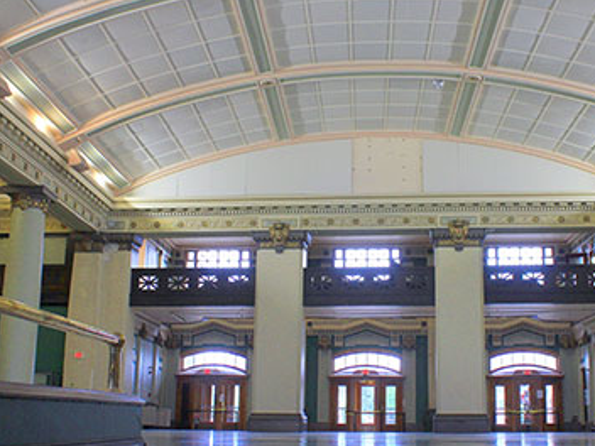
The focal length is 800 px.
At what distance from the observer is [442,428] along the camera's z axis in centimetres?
2177

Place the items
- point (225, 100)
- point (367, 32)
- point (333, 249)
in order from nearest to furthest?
point (367, 32) → point (225, 100) → point (333, 249)

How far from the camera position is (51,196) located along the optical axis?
64.4 feet

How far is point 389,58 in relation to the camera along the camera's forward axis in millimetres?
18617

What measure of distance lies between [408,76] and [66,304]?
1213 centimetres

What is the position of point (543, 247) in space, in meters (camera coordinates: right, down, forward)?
(8.61, 0.86, 27.40)

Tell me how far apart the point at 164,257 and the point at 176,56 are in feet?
37.8

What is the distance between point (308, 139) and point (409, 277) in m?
5.04

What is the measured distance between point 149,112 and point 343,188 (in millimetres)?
6435

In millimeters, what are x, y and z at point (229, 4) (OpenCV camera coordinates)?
(-1320, -4268, 15800)

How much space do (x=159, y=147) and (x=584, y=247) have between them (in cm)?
1423

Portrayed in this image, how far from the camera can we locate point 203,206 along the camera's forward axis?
23.7 metres

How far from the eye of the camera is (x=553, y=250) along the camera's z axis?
2734 cm

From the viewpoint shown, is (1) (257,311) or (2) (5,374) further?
(1) (257,311)

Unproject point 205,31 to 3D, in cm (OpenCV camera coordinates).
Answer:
(-188, -395, 1673)

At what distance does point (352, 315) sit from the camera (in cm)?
2514

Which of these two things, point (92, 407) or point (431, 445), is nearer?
point (92, 407)

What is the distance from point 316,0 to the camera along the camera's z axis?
16.0 metres

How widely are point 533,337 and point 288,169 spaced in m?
11.0

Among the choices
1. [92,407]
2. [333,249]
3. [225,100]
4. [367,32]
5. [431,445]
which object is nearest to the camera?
[92,407]

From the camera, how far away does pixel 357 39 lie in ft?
58.2

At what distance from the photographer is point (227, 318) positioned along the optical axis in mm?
27619

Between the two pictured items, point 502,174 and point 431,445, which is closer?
point 431,445
